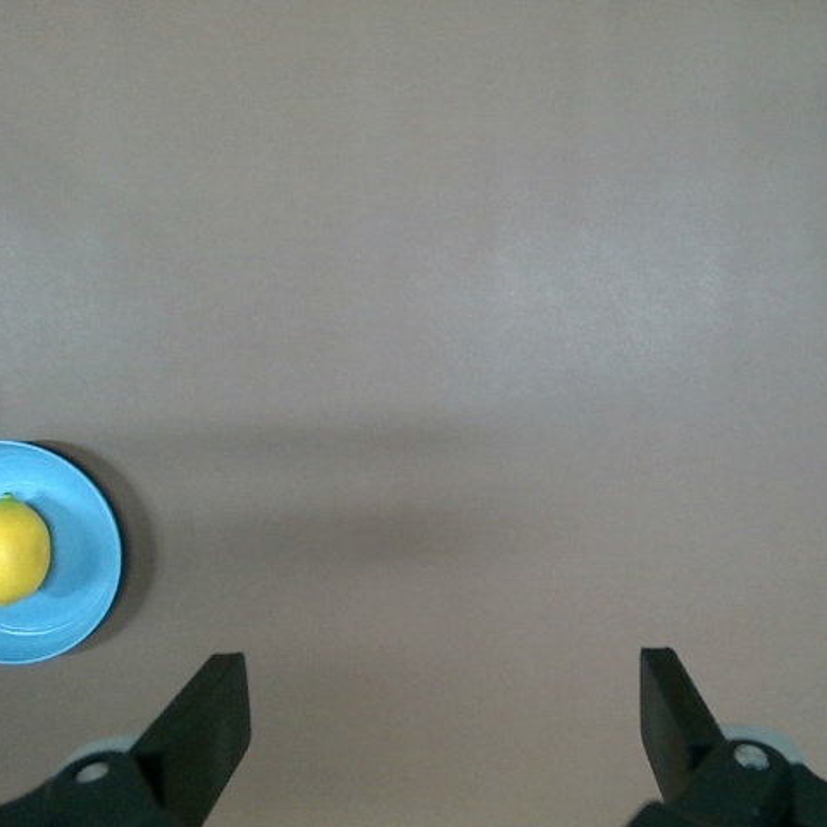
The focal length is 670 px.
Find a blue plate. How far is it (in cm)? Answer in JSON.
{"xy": [40, 628], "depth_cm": 58.9}
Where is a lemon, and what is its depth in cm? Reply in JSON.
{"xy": [0, 560], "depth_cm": 53.3}
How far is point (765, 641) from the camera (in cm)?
60.1
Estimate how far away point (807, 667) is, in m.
0.602
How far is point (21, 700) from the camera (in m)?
0.607
